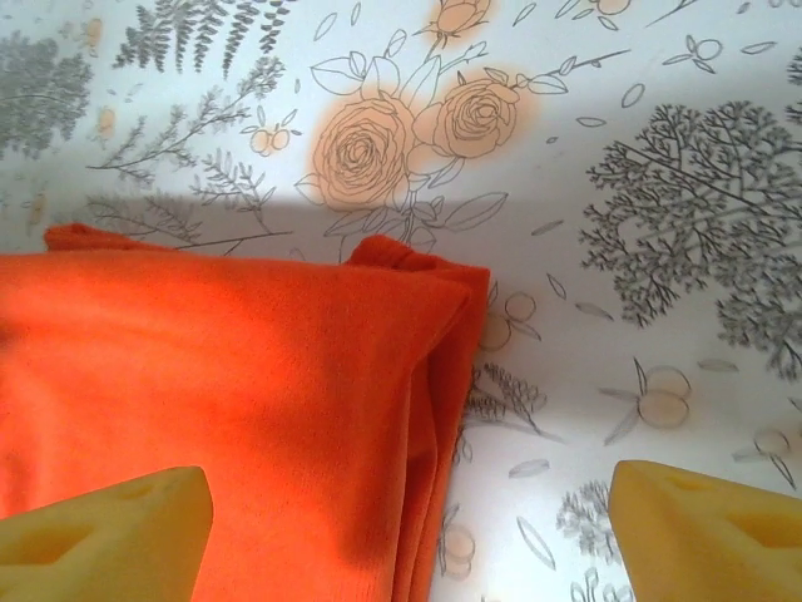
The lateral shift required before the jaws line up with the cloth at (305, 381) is 1.0 in left.
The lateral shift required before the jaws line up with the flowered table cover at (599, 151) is 2.1 in right.
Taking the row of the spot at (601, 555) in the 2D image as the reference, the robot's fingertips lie above it.
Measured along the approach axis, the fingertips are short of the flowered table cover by 2.7 in.
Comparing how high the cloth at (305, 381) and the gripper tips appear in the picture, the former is higher.
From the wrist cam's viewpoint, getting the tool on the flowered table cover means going up.
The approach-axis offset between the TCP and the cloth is 1.3 in.
